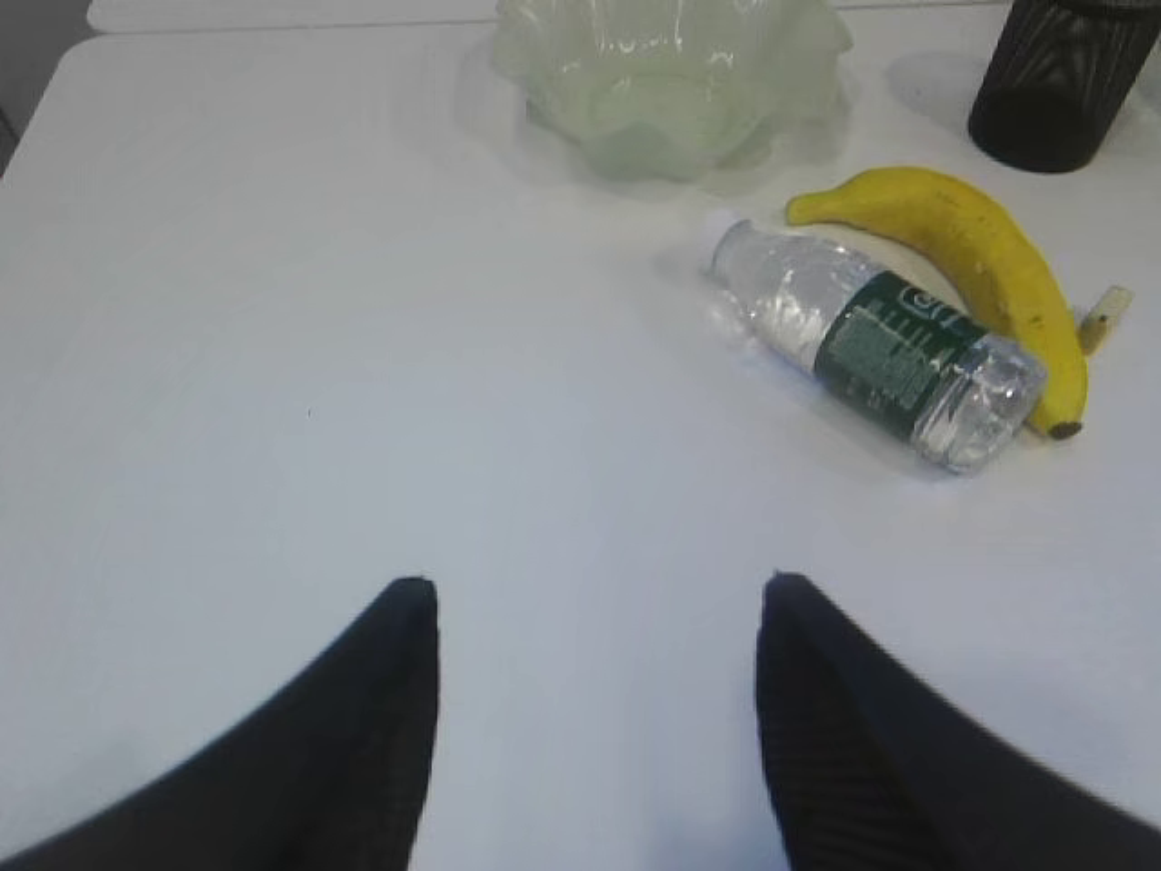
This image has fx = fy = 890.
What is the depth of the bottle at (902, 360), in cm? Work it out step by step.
True span: about 17.3 cm
Opposite edges: (702, 243), (1017, 427)
Span in the image = sqrt((1017 - 702)^2 + (427 - 243)^2) = 365 px
Distance = focal length * true span / span in the image = 890 * 17.3 / 365 = 42.2 cm
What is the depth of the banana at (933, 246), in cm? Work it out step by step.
True span: about 16.5 cm
Opposite edges: (851, 178), (1087, 374)
Span in the image = sqrt((1087 - 851)^2 + (374 - 178)^2) = 307 px
Distance = focal length * true span / span in the image = 890 * 16.5 / 307 = 47.8 cm
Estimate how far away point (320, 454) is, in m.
0.417
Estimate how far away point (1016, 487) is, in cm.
40.4
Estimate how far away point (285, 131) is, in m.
0.571
